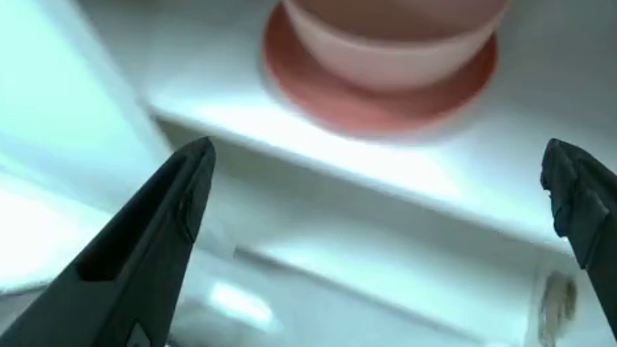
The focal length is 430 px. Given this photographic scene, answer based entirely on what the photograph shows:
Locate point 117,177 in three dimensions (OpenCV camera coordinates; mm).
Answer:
(-193, 4, 457)

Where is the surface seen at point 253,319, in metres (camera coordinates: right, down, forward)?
(-0.074, 0.204, 0.607)

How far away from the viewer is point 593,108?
25.3 centimetres

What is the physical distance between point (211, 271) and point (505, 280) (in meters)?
0.406

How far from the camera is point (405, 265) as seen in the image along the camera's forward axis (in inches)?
19.60

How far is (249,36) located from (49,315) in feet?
0.900

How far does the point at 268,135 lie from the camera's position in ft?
0.928

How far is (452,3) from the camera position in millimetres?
275

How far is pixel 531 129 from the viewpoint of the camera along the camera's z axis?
0.835ft

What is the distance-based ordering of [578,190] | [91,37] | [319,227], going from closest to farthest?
[578,190] < [91,37] < [319,227]

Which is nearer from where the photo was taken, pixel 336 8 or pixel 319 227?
pixel 336 8

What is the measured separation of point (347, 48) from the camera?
0.742 ft

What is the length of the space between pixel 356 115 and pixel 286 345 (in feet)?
1.389

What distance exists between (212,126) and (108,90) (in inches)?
2.66

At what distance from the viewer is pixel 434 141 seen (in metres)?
0.261

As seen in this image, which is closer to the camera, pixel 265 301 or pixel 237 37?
pixel 237 37

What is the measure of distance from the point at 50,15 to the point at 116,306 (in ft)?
0.707

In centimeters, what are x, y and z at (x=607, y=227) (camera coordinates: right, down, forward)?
(6.4, 1.2, 8.6)

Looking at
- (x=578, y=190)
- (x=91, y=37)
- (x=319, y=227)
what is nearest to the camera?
(x=578, y=190)

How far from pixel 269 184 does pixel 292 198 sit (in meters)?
0.037

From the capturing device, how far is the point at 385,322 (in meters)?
0.582

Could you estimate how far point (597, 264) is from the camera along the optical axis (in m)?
0.090

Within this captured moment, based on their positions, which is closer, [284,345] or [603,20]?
[603,20]
